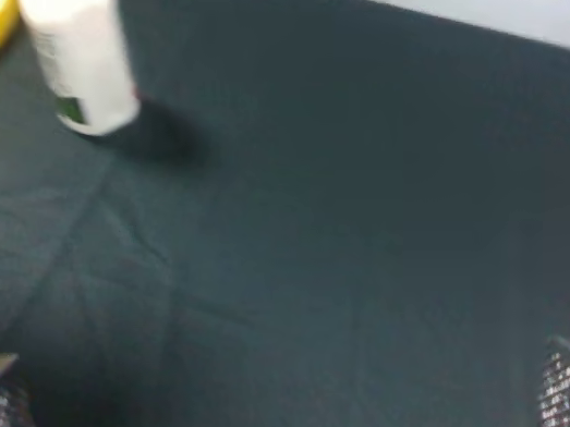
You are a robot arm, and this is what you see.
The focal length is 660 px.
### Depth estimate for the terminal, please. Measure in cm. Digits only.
Not in frame.

